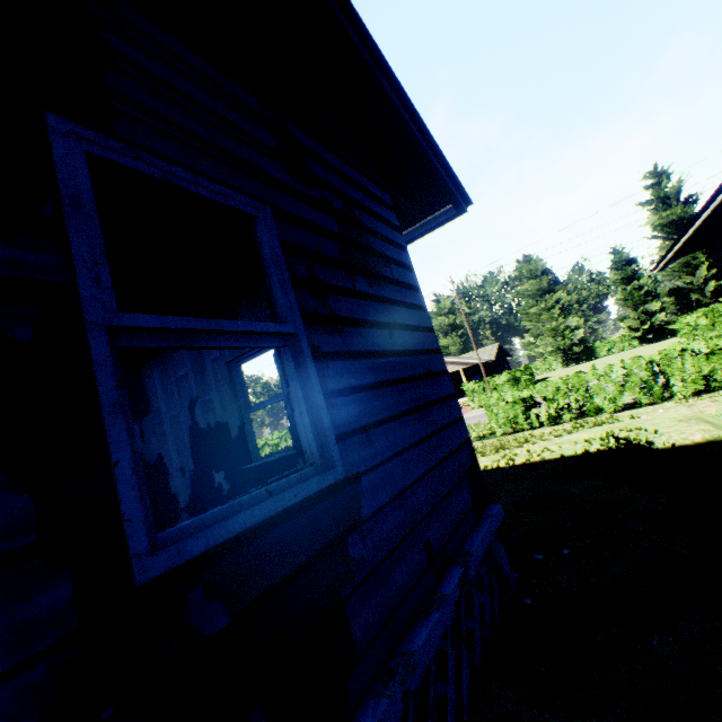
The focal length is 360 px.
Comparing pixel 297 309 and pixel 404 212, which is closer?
pixel 297 309

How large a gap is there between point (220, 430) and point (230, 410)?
41 centimetres

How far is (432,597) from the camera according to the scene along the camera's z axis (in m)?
2.18

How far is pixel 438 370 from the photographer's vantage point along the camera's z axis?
11.5 feet

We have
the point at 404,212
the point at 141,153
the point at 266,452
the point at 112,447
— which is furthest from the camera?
the point at 266,452

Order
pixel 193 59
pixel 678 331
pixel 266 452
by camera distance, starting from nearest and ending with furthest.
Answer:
pixel 193 59
pixel 678 331
pixel 266 452

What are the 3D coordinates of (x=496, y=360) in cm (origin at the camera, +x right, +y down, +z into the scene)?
(1843, -8, 4894)

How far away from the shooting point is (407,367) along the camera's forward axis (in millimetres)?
2969

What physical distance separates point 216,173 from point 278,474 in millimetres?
3883

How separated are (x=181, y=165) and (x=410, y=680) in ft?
8.56

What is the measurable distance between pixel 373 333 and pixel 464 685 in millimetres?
2395

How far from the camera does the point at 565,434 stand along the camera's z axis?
32.1ft

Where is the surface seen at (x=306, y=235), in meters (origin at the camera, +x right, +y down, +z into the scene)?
(-0.36, -0.82, 2.37)

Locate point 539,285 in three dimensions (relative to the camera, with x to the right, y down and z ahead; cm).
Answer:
(3919, -1644, 7912)

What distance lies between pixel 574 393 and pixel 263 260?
53.3 ft

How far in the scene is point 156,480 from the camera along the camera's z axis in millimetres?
6484

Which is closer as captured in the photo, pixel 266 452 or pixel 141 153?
pixel 141 153

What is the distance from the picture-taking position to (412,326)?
131 inches

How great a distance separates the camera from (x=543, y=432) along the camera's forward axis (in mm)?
13508

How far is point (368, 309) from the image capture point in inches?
108

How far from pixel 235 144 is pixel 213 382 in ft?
13.3

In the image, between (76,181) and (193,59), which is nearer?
(76,181)

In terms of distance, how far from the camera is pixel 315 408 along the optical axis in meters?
1.92
